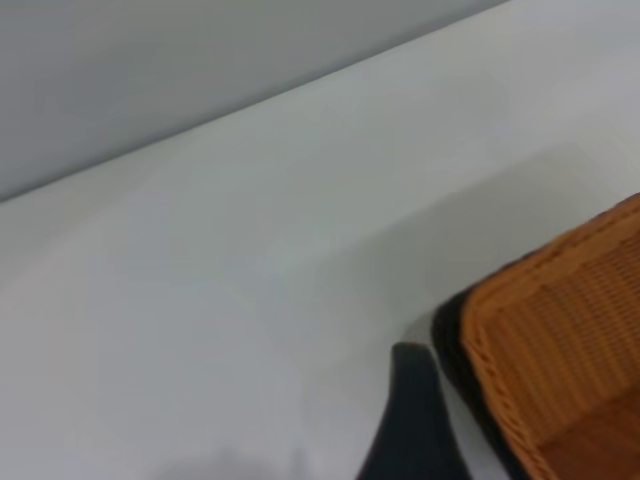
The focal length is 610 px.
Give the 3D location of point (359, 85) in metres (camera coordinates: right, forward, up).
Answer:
(0.038, 0.723, 0.191)

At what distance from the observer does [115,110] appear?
0.623m

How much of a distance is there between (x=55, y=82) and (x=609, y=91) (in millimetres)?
616

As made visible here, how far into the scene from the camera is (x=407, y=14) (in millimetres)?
723

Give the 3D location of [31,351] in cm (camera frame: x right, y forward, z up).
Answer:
(-28.3, 59.3, -10.0)

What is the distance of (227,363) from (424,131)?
34.2cm

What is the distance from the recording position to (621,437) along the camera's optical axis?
52.8 cm

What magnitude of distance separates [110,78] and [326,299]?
0.977 ft

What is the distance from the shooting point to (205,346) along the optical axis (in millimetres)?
607

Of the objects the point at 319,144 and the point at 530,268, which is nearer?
the point at 530,268

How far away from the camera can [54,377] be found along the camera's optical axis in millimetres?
587

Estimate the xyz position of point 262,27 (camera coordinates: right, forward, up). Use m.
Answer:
(-0.064, 0.617, 0.220)

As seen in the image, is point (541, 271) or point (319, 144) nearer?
point (541, 271)

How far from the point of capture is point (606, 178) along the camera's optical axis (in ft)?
2.315

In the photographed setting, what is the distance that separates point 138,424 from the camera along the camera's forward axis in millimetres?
579

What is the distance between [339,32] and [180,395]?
0.424 metres

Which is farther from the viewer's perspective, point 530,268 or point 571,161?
point 571,161

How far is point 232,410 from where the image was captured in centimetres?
59.0

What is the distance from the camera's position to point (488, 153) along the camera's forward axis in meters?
0.704

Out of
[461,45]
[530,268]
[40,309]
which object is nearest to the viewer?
[530,268]

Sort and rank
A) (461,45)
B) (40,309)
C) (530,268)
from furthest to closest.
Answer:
(461,45) > (40,309) > (530,268)

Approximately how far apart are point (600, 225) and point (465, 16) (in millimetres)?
390

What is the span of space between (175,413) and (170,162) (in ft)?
0.874
